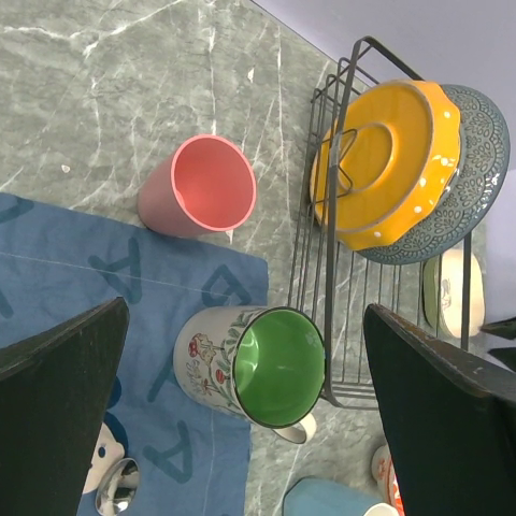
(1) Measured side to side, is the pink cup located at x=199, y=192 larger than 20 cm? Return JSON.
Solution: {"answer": false}
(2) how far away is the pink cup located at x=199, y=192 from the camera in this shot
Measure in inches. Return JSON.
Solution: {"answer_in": 16.0}
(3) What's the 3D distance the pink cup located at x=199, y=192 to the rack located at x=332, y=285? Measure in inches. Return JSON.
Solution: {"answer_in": 6.3}
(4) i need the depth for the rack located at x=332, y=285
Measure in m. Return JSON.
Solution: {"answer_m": 0.420}
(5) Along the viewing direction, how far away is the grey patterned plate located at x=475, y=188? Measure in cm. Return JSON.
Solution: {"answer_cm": 40.3}
